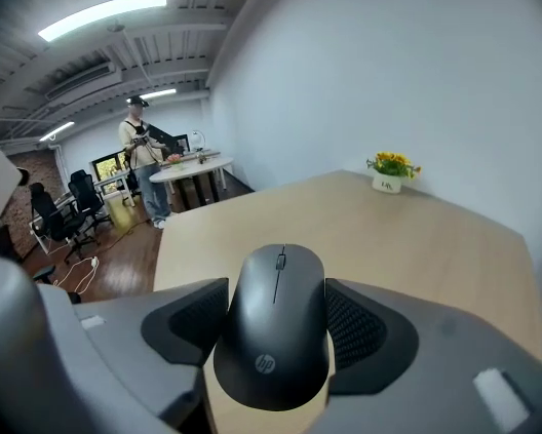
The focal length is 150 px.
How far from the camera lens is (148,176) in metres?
1.692

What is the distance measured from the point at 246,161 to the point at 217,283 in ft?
9.347

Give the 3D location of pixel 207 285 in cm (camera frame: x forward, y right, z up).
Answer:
(7.9, -3.5, -3.8)

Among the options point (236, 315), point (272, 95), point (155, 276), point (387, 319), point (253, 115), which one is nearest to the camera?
point (387, 319)

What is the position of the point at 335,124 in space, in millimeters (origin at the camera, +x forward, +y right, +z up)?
(893, 431, 624)

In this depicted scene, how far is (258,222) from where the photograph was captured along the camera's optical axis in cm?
49.0

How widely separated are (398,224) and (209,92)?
5767 millimetres

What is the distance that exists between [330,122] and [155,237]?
249.8 centimetres

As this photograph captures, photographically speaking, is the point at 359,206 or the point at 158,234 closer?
the point at 359,206

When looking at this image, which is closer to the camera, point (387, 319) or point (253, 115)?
point (387, 319)

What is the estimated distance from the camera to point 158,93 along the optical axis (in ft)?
10.366

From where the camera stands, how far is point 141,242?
1.850 meters

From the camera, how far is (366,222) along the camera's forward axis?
42.3 cm

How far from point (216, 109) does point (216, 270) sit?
4674 millimetres

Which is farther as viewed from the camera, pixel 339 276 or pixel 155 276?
pixel 155 276

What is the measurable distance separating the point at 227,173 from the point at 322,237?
4.578m

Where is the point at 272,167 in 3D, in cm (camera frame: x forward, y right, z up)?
(194.3, 1.7, 63.9)

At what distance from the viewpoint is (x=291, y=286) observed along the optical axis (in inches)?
3.37

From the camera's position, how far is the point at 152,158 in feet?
5.384

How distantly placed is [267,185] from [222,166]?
81.8 cm

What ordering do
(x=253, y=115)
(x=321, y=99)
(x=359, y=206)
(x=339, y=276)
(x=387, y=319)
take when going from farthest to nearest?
(x=253, y=115)
(x=321, y=99)
(x=359, y=206)
(x=339, y=276)
(x=387, y=319)

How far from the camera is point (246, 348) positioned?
0.068 m

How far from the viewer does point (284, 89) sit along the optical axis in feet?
3.884
